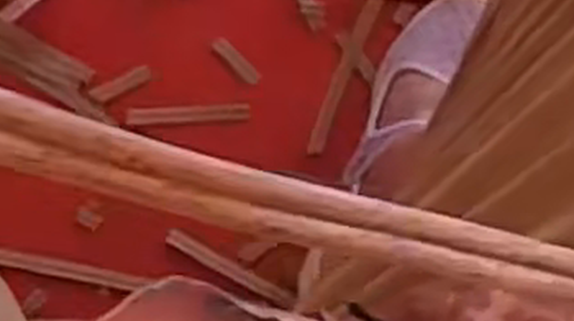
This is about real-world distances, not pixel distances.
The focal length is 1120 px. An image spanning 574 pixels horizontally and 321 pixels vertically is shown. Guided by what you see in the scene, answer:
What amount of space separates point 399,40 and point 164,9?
16.7 centimetres

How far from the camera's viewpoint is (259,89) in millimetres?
793

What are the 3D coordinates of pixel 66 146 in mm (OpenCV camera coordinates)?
(-36, -2, 180)

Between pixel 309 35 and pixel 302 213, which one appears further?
pixel 309 35

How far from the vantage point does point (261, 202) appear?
0.642ft

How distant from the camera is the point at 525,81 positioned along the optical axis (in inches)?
16.18

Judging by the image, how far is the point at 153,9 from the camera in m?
0.78

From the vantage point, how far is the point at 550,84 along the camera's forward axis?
15.89 inches

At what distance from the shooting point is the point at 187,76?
2.578 feet

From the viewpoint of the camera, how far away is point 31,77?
2.490ft

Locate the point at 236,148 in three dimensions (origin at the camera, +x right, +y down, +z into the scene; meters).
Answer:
(-0.035, -0.009, 0.785)

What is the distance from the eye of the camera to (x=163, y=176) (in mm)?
187

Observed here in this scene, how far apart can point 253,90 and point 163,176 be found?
0.61 metres

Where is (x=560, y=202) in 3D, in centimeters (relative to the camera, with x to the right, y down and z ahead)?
(9.5, 1.5, 38.7)

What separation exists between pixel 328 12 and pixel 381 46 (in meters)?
0.04

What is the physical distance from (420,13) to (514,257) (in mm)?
575

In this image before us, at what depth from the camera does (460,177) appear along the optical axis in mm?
407

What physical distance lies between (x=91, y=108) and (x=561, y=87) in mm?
436

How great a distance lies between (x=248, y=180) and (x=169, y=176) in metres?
0.01
